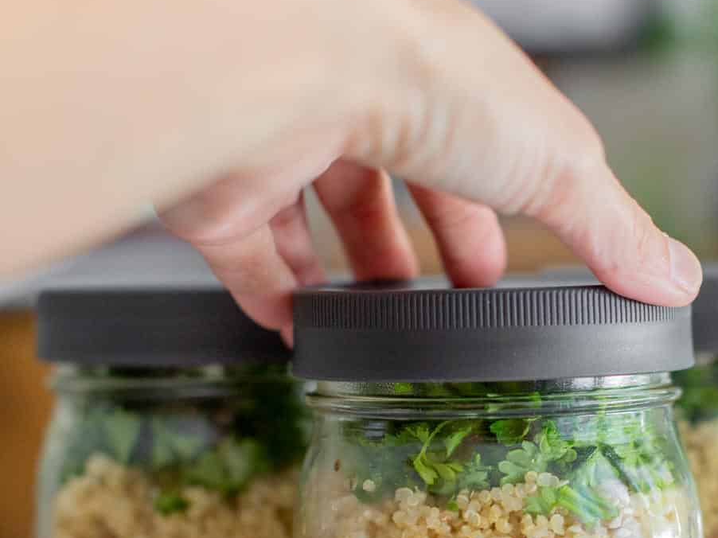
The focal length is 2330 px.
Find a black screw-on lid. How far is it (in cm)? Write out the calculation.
Pixel: (485, 335)
Edge pixels: (296, 331), (689, 335)
Apparent span = √((689 − 296)² + (335 − 331)²) = 393 px
Real span ≈ 8.8 cm
Depth = focal length × real span / apparent span = 2330 × 8.8 / 393 = 52.2 cm
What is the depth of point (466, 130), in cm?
48.1
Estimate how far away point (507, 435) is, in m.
0.53
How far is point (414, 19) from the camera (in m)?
0.46
